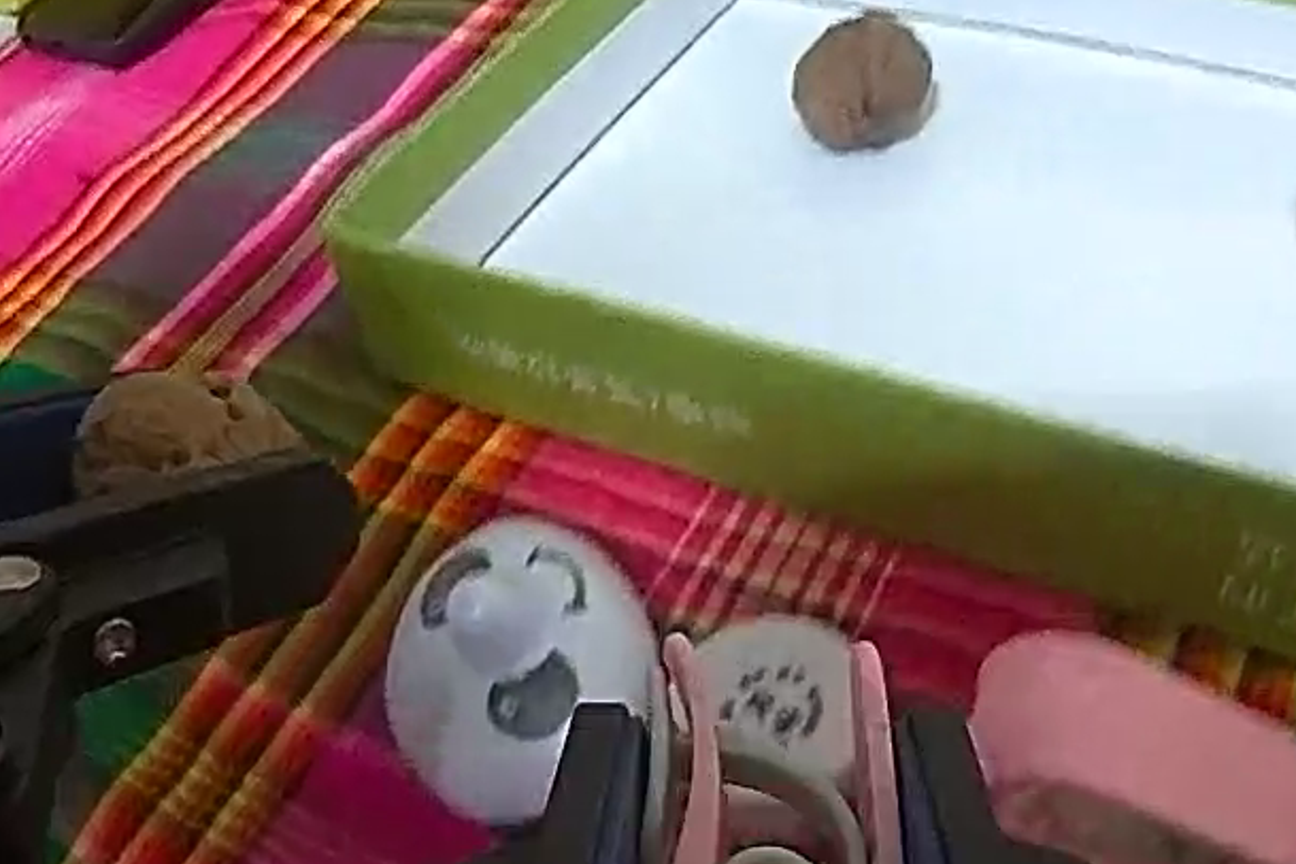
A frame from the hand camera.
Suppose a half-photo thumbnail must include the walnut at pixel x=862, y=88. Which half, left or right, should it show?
Right.
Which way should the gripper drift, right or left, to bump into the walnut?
Right.
